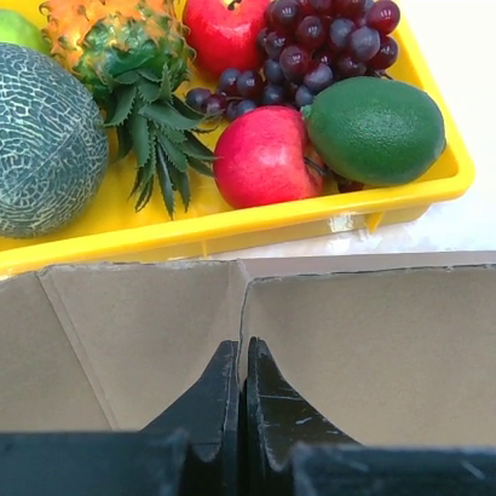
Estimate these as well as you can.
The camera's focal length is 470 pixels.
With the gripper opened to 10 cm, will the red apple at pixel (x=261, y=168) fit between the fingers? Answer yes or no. yes
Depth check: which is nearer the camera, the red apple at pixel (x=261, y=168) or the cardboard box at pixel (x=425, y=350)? In this photo, of the red apple at pixel (x=261, y=168) and the cardboard box at pixel (x=425, y=350), the one closer to the camera is the cardboard box.
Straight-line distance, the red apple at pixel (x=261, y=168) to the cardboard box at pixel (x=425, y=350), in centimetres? The red apple at pixel (x=261, y=168) and the cardboard box at pixel (x=425, y=350) sit about 15.9 cm from each other.
